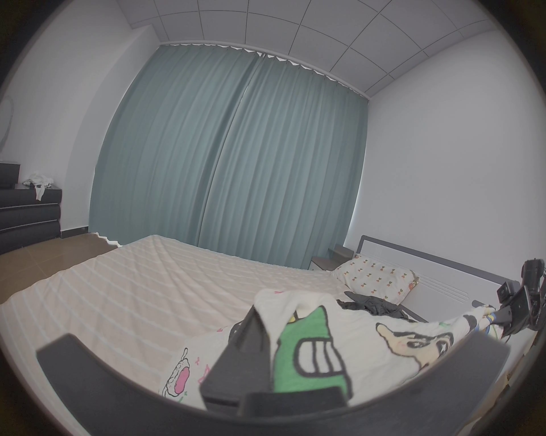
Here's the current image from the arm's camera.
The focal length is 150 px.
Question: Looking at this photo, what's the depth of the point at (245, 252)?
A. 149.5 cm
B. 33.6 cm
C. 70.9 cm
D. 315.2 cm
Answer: A

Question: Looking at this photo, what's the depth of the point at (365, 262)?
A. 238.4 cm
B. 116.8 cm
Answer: B

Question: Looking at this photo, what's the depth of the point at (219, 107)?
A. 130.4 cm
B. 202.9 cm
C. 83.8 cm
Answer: A

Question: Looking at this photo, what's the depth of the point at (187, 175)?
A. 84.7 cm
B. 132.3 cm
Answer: B

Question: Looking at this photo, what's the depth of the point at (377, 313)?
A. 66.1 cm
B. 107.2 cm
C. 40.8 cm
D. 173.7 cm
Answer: A

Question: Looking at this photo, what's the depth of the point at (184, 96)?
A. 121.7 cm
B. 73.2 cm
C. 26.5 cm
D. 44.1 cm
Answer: A

